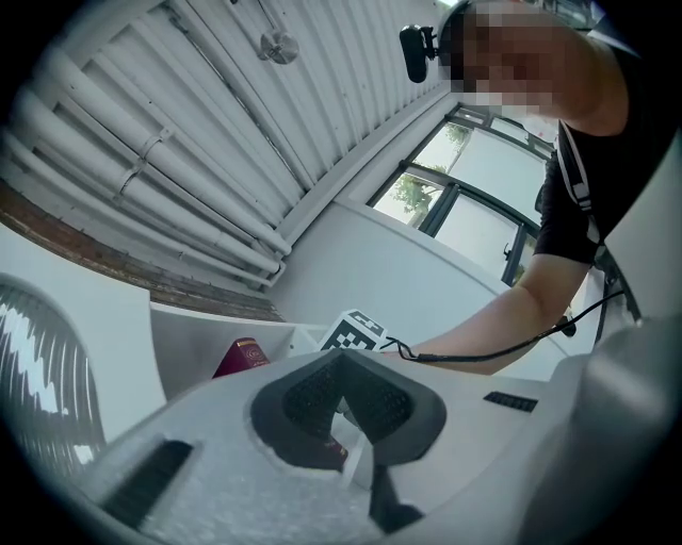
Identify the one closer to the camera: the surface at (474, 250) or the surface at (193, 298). Looks like the surface at (193, 298).
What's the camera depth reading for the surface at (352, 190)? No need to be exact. Roughly 1.4 metres.
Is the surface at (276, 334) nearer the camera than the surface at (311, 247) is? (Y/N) Y
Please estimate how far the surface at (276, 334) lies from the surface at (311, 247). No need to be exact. Estimated: 1.0 metres.
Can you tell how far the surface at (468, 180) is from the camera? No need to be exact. I'd say 1.4 metres.
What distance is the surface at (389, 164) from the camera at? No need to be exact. About 1.6 metres.
